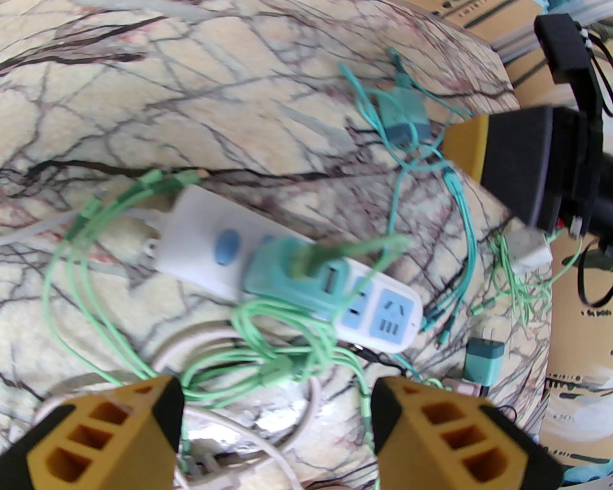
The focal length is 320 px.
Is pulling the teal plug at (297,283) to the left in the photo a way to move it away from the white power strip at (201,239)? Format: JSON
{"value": "no"}
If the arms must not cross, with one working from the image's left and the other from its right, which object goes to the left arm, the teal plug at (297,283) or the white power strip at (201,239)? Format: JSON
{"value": "the white power strip"}
